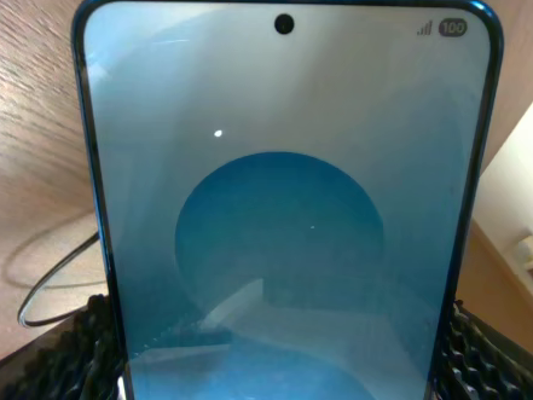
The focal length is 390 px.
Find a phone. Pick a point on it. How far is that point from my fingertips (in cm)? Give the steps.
Where the fingertips would meet: pixel (283, 322), depth ≈ 9.5 cm
Phone: pixel (288, 105), depth ≈ 7.4 cm
Forward = object depth − fingertip depth = 7.4 − 9.5 = -2.1 cm
Right of the fingertips ≈ 0.1 cm
Down from the fingertips ≈ -4.8 cm
Distance = √(forward² + right² + down²) = √((-2.1)² + 0.1² + (-4.8)²) = 5.2 cm
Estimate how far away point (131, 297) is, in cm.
8.7
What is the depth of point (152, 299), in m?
0.09
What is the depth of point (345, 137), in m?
0.07
